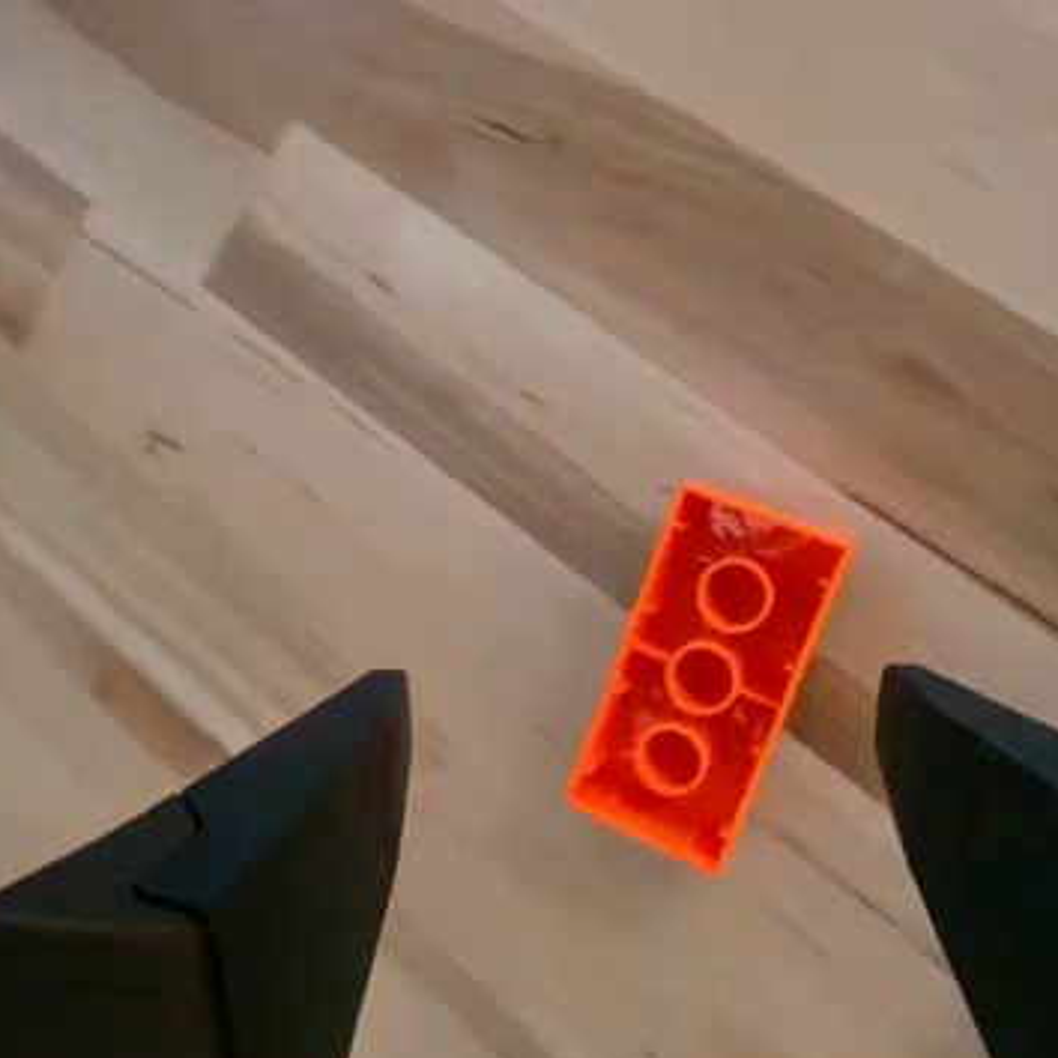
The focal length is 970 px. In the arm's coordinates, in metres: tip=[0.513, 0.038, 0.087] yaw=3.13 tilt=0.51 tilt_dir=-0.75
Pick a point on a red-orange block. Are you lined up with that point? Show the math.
Red-orange block: pixel (709, 679)
Where the gripper would land: (767, 638)
Error right in the picture ≈ -0.011 m
Error up in the picture ≈ -0.008 m
Picture right, in the arm's axes = (cos(yaw), sin(yaw)) = (cos(3.13), sin(3.13)) = (-1.000, 0.012)
Picture up, in the arm's axes = (-sin(yaw), cos(yaw)) = (-0.012, -1.000)
Move = error right × picture right + error up × picture up = -0.011 × (-1.000, 0.012) + (-0.008) × (-0.012, -1.000) = (0.011, 0.008) m
Target = tip + move = (0.513, 0.038) + (0.011, 0.008) = (0.524, 0.046) m
Length of the move = √(0.011² + 0.008²) = 0.014 m
Lined up (within 0.02 m)? 0.014 < 0.02, so yes
